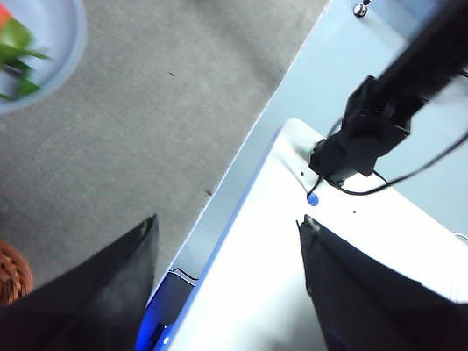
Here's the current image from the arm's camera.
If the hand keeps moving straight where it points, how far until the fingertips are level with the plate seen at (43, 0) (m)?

Approximately 0.364 metres.

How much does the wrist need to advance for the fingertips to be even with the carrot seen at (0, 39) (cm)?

Something like 28.0 centimetres.

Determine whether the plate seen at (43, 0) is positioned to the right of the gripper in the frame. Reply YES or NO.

NO.

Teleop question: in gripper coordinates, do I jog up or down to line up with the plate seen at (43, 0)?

For pointing at the plate seen at (43, 0), the required vertical shift in the tool frame is up.

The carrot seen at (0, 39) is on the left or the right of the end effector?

Looks like left.

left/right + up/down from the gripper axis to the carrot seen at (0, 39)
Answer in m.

You'd move 0.220 metres to the left and 0.035 metres up.

